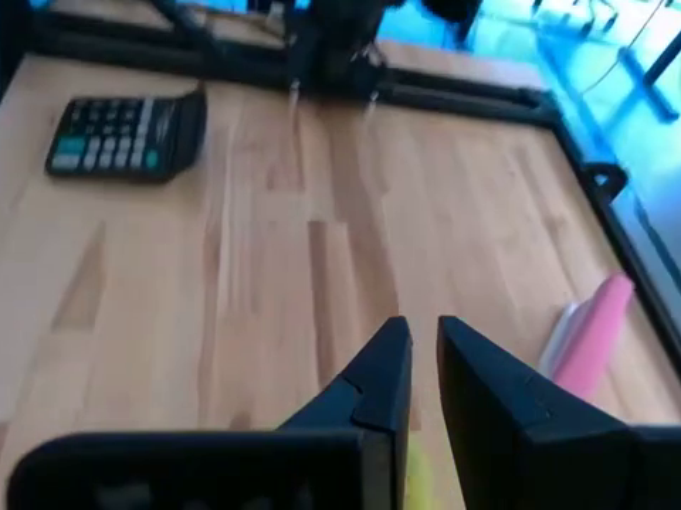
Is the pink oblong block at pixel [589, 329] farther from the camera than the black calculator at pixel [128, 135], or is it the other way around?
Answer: I'd go with the black calculator.
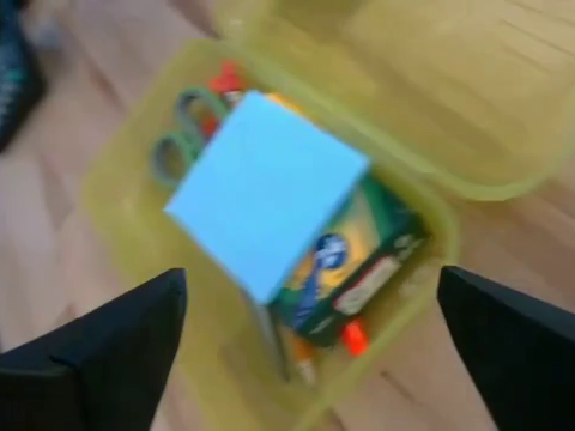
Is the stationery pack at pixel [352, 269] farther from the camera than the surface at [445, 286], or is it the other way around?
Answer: I'd go with the stationery pack at pixel [352, 269].
